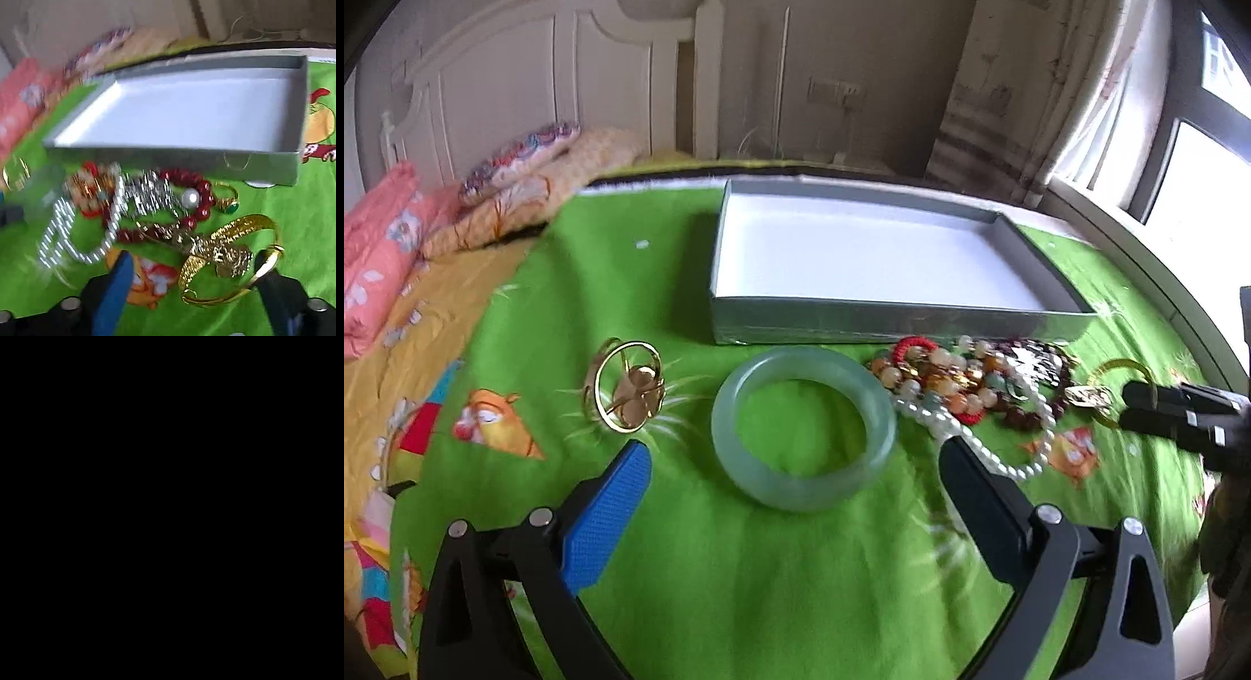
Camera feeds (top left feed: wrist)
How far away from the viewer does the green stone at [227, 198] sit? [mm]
roughly 162 mm
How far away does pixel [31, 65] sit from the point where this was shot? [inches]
roughly 44.6 in
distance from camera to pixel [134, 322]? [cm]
roughly 12.9 cm
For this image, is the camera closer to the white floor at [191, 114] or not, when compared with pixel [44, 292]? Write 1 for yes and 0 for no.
0
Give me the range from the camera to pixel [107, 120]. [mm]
roughly 331 mm
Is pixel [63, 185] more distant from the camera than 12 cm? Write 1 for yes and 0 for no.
1
